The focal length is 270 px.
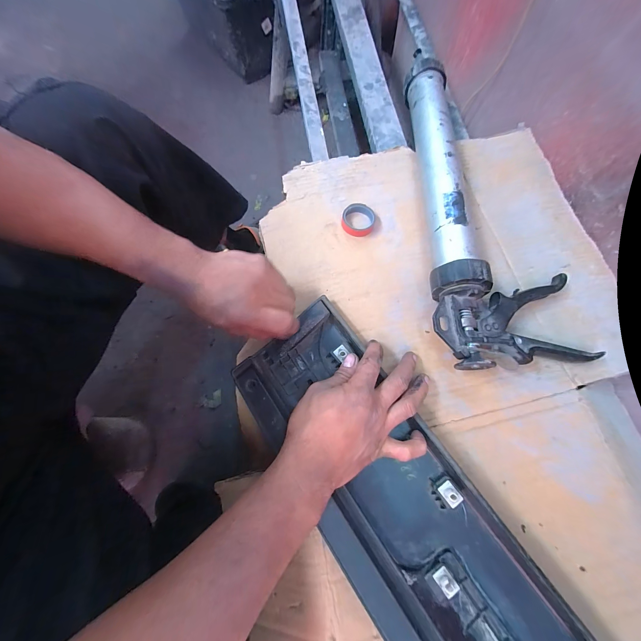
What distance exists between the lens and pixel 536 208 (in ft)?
1.330

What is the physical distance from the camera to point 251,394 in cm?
29.1

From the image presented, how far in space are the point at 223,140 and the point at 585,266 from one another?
1.108 meters

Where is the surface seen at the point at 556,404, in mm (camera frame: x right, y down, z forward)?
(270, 97, 308)

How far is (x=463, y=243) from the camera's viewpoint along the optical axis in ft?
1.035

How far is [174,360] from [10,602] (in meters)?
0.466

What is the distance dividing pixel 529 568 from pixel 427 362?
0.648 feet

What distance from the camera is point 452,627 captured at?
8.99 inches

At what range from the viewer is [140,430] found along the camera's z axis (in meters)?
0.575

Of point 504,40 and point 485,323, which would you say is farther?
point 504,40

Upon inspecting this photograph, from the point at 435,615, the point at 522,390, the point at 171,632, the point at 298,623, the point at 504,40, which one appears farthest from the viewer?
the point at 504,40

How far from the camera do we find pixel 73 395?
0.324 meters

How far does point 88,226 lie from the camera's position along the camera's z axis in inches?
9.43

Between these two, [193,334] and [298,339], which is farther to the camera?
[193,334]

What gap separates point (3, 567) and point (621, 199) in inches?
32.06

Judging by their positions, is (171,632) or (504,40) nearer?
(171,632)

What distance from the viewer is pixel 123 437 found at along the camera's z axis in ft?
1.703

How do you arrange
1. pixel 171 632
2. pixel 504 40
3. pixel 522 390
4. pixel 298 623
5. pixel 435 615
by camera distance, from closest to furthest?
pixel 171 632, pixel 435 615, pixel 298 623, pixel 522 390, pixel 504 40

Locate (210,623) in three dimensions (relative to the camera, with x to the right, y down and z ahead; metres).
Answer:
(-0.062, 0.172, 0.153)

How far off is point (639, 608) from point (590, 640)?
0.079m

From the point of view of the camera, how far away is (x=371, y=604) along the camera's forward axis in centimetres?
22.2

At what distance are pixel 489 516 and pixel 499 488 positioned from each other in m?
0.042

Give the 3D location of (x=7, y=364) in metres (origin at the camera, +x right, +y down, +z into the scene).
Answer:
(-0.341, 0.048, 0.292)
